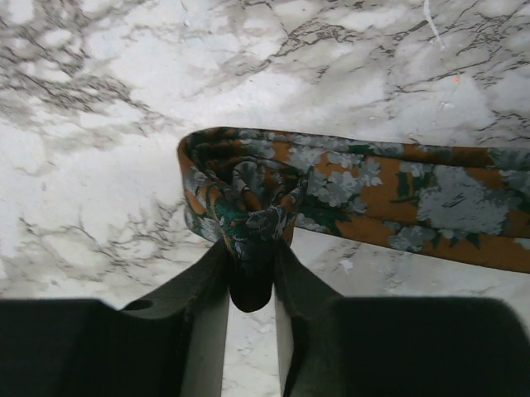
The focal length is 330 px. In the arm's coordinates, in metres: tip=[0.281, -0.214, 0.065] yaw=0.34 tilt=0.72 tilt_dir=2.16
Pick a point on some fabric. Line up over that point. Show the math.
Fabric: at (440, 202)
Where the gripper would land: (252, 243)
Offset right in the image ≈ 0.088 m
Offset up in the image ≈ 0.017 m
Image right, in the arm's axes = (cos(yaw), sin(yaw)) = (cos(0.34), sin(0.34)) = (0.943, 0.333)
Image up, in the arm's axes = (-sin(yaw), cos(yaw)) = (-0.333, 0.943)
Move = offset right * image right + offset up * image up = 0.088 * (0.943, 0.333) + 0.017 * (-0.333, 0.943) = (0.077, 0.045) m
Goal = tip + move = (0.281, -0.214) + (0.077, 0.045) = (0.358, -0.169) m
Distance to move = sqrt(0.077^2 + 0.045^2) = 0.089 m
Lined up to begin with (within 0.02 m)? 0.089 >= 0.02, so no
